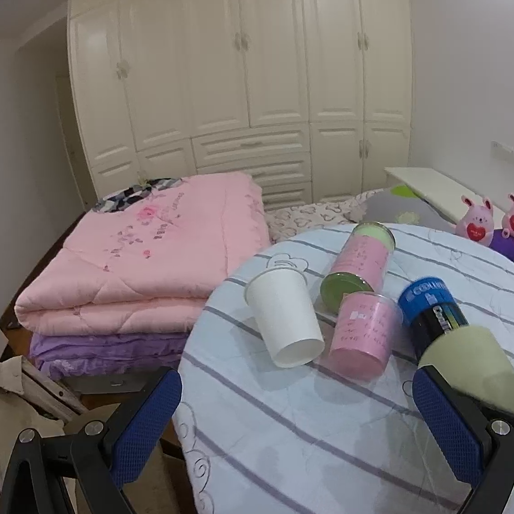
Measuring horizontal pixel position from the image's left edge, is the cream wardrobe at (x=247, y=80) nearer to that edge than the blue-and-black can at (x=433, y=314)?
yes
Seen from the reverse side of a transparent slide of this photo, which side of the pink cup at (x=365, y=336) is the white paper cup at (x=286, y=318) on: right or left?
right
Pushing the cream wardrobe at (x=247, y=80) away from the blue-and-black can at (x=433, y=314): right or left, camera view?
left
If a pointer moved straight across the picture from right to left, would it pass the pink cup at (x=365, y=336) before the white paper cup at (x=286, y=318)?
yes
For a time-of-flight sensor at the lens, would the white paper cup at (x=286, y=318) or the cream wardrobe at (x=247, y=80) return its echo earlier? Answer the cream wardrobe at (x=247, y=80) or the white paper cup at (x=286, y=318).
the white paper cup
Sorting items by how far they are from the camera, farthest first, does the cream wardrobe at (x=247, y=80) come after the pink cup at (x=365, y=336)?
no
